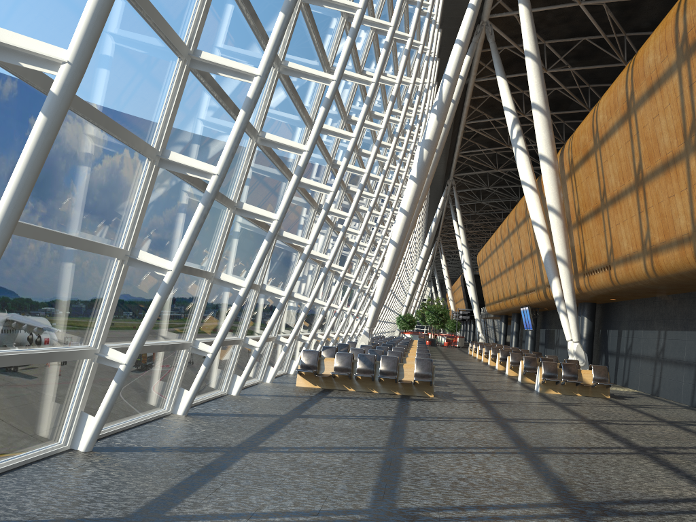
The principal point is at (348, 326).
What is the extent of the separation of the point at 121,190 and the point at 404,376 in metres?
9.15

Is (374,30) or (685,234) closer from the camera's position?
(685,234)

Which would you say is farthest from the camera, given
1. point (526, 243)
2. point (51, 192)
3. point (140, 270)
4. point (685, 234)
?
point (526, 243)

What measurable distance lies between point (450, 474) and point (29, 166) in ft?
16.3

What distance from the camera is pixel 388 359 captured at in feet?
46.4

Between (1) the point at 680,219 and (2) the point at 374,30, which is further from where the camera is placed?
(2) the point at 374,30

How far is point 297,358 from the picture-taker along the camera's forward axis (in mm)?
18687

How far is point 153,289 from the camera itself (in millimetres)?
7524

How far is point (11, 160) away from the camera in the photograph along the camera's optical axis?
452 centimetres

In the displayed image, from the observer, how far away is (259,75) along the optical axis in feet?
20.6

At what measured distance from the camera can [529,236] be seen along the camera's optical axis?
2747 cm

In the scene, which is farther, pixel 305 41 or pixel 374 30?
pixel 374 30

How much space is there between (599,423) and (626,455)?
10.2 feet

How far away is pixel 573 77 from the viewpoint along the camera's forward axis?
3686 centimetres

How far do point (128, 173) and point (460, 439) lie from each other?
18.7ft

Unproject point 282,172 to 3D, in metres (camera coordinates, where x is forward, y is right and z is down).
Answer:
(11.10, -1.22, -2.84)

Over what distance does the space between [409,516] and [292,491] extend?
1.15 m

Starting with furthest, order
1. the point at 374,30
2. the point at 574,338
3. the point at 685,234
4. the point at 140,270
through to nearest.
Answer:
the point at 574,338 → the point at 374,30 → the point at 685,234 → the point at 140,270

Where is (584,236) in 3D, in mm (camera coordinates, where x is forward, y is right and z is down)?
(19105, 7530, -2865)

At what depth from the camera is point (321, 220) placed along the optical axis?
11.7m

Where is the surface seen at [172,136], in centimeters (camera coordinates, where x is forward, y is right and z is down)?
(674, -198, -213)

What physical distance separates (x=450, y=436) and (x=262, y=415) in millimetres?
3015

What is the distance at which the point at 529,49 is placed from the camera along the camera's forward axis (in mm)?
19173
